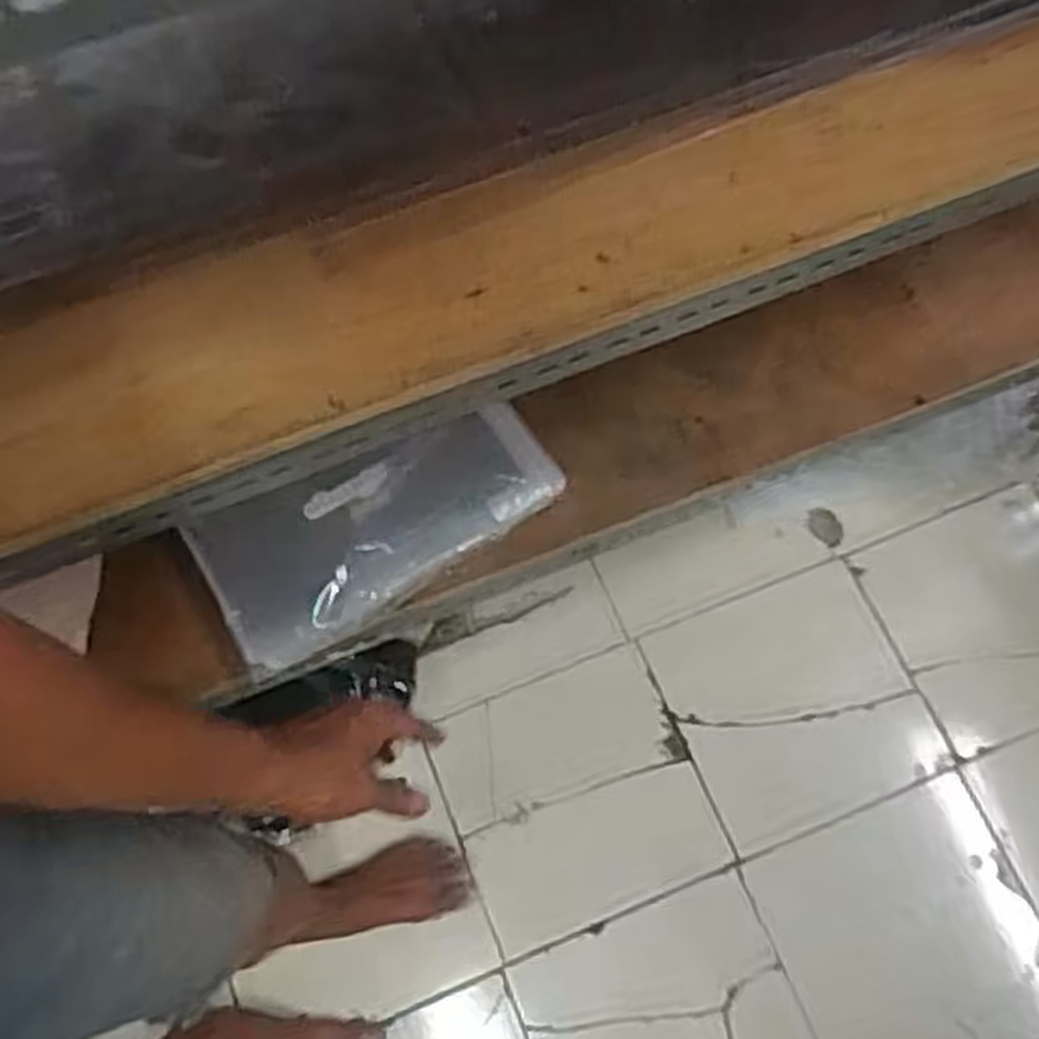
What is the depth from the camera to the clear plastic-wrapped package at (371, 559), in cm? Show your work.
Edge pixels: (219, 607), (542, 445)
Actual size across the view ≈ 32.7 cm
Size in the image = sqrt((542 - 219)^2 + (607 - 445)^2) = 361 px
Focal length ≈ 1030 px
Depth = focal length * actual size / size in the image = 1030 * 32.7 / 361 = 93.3 cm
